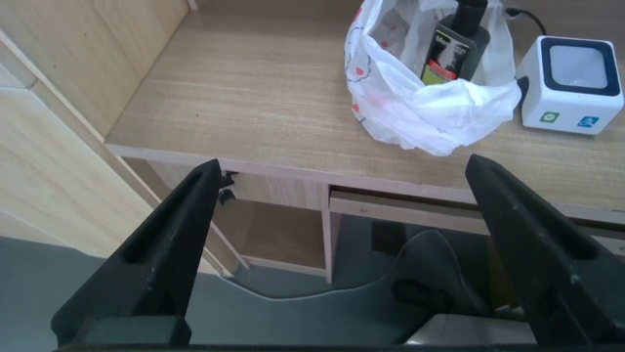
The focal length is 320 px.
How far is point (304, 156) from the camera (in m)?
0.375
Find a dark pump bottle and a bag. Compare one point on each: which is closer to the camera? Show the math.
Dark pump bottle: at (461, 38), depth ≈ 34.3 cm
Bag: at (435, 117), depth ≈ 27.5 cm
Depths: 27.5 < 34.3
Closer: bag
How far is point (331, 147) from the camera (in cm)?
38.1
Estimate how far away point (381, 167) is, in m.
0.364
